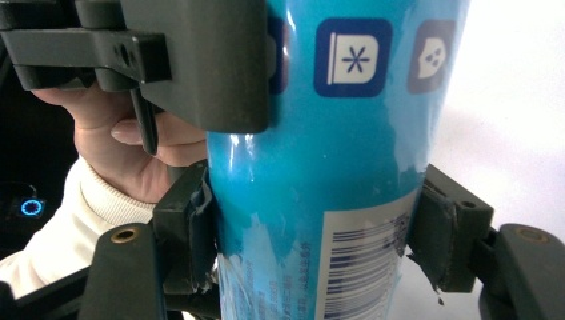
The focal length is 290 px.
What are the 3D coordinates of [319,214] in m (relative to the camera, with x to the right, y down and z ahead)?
(0.008, 0.012, 0.063)

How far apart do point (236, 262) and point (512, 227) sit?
66 mm

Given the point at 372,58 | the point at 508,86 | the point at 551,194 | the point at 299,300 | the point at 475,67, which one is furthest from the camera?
the point at 475,67

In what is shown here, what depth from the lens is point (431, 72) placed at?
0.056m

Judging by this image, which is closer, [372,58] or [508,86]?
[372,58]

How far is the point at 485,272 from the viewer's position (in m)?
0.067

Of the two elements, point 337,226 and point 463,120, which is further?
point 463,120

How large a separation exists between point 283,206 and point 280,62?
0.097 ft

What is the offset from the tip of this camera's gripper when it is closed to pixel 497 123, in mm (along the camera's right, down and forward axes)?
(133, -30, 76)

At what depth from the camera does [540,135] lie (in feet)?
0.558

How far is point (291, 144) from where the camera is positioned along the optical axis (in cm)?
5.7

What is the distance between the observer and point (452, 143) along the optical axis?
0.205 metres

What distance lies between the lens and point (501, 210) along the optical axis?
0.171 m

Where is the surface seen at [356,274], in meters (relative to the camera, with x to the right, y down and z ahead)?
(0.018, 0.028, 0.071)

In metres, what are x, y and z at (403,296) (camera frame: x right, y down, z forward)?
(0.082, 0.093, 0.195)

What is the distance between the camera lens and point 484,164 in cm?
18.6

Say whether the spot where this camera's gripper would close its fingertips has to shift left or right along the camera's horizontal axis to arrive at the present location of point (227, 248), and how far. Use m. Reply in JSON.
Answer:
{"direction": "left", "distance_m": 0.023}

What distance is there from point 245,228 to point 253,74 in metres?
0.036

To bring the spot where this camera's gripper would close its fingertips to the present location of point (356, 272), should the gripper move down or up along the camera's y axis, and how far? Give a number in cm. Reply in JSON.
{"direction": "down", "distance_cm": 2.1}

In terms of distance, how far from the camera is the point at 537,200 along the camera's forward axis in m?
0.161

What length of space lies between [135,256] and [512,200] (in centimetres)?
19.9

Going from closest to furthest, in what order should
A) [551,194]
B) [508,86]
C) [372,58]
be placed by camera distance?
[372,58] → [551,194] → [508,86]

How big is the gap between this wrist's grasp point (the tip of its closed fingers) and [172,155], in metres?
0.084

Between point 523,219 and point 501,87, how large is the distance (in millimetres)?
89

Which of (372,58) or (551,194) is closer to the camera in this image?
(372,58)

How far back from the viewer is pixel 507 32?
203 mm

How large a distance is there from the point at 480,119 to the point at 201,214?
203mm
